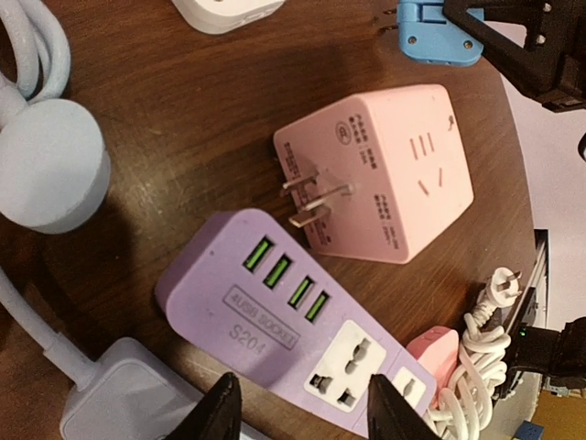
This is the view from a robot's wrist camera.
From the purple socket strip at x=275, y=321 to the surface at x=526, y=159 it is 0.473 m.
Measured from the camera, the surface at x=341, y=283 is 0.160 m away.
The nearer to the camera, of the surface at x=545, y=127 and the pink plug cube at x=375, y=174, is the pink plug cube at x=375, y=174.
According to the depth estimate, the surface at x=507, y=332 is 0.335 m from the camera.
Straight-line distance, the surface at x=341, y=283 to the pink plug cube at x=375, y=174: 0.080 m.
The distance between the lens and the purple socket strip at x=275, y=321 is 0.102 m.
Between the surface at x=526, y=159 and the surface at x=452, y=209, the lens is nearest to the surface at x=452, y=209.
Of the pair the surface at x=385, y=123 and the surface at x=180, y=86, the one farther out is the surface at x=180, y=86.
